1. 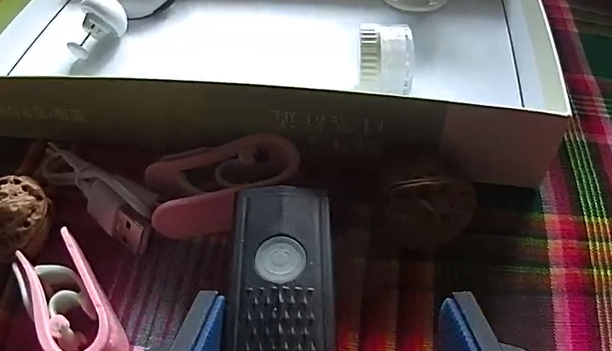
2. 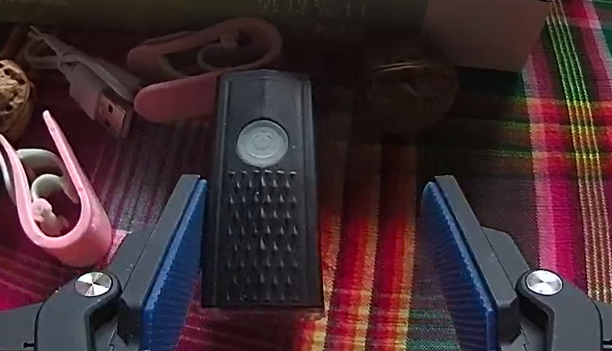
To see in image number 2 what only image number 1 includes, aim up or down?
up
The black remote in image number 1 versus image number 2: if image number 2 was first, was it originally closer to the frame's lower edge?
no
